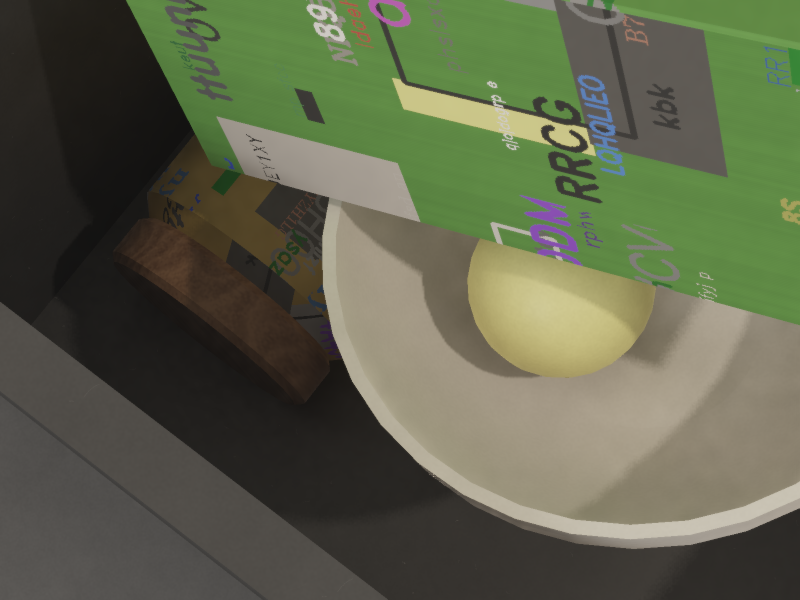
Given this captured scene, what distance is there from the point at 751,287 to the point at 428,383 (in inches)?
3.74

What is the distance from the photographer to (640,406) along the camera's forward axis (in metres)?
0.455

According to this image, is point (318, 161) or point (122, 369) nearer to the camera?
point (318, 161)

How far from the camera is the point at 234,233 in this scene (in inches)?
19.24

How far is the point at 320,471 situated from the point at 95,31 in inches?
5.67

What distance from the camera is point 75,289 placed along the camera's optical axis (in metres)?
0.560

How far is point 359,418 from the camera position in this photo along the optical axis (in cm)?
54.7

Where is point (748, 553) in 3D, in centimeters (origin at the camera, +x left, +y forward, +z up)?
(-9.5, 53.3, -6.9)

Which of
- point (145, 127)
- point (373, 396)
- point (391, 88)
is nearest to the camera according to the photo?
point (391, 88)

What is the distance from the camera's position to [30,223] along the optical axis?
1.676 feet

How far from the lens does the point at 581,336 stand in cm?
43.0

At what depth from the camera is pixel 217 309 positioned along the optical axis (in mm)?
488

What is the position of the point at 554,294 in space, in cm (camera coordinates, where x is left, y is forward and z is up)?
(-3.4, 42.6, 0.1)

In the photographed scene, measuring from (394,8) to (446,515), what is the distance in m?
0.217

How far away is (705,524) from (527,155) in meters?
0.082

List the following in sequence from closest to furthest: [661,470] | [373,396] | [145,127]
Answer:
[373,396]
[661,470]
[145,127]

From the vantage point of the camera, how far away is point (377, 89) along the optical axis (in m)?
0.381

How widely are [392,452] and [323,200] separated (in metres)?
0.088

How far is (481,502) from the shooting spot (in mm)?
400

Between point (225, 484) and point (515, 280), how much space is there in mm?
89

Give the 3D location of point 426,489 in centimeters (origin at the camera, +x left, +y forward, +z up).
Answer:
(-0.7, 54.2, -5.3)
